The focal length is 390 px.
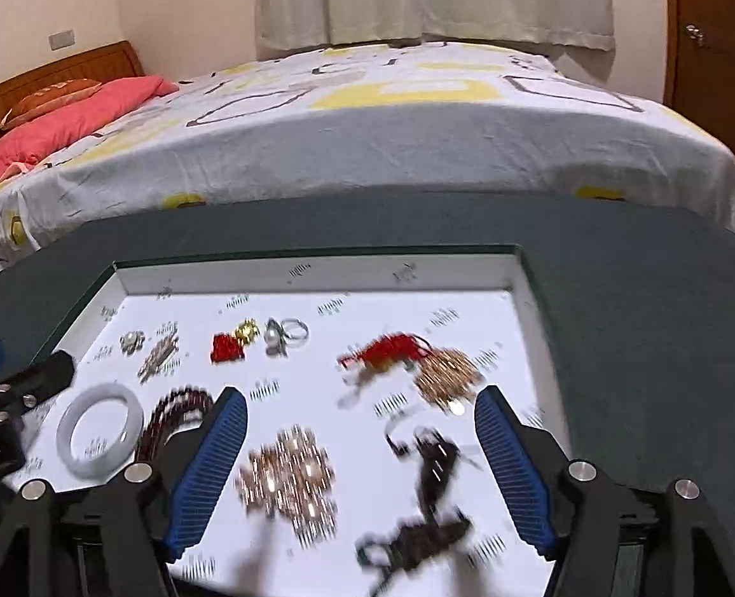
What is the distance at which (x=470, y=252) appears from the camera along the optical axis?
24.8 centimetres

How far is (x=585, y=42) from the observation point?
1.292 metres

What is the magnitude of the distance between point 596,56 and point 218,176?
1.837 metres

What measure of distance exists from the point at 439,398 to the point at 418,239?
0.185m

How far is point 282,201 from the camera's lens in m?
0.466

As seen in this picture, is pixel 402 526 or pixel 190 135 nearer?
pixel 402 526

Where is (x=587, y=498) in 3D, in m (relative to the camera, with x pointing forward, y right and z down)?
(0.064, 0.045, 0.041)

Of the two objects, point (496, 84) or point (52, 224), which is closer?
point (496, 84)

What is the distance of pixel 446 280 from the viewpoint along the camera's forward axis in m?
0.261

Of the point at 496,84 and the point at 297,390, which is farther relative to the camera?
the point at 496,84

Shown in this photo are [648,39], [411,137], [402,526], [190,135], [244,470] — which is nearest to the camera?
[402,526]

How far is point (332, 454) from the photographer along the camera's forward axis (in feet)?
0.593

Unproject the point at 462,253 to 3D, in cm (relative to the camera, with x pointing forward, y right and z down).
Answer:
(24.9, 6.2, -2.9)

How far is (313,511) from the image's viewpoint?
0.512 ft

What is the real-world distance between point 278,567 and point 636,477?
174mm

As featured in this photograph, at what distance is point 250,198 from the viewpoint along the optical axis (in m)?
0.503

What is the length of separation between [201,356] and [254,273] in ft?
0.238

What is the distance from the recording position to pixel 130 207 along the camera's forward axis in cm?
54.6

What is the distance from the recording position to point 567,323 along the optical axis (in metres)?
0.239

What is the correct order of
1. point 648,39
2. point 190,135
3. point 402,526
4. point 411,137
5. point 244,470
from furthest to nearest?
point 648,39 → point 190,135 → point 411,137 → point 244,470 → point 402,526

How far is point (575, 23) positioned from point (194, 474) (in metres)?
1.980

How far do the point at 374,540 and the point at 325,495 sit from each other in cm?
3.1

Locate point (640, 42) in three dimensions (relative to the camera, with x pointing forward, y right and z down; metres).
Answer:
(1.244, 1.339, -1.236)
